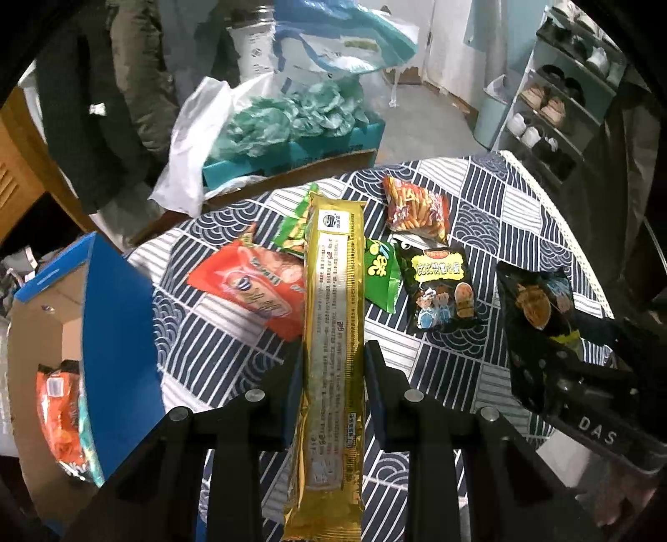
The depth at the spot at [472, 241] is 29.2 cm.
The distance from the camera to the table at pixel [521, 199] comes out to 30.8 cm.
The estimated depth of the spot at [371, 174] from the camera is 30.4 cm.
